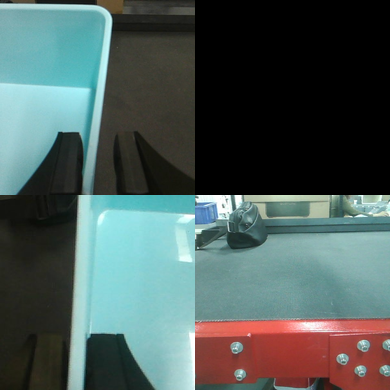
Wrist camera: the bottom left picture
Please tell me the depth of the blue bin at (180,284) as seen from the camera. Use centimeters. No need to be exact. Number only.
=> 21
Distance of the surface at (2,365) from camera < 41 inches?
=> yes
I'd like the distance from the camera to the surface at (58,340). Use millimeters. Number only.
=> 98
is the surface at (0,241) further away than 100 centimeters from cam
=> no
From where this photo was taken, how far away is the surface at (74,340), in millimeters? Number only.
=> 89
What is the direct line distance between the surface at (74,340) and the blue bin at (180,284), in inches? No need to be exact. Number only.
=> 5
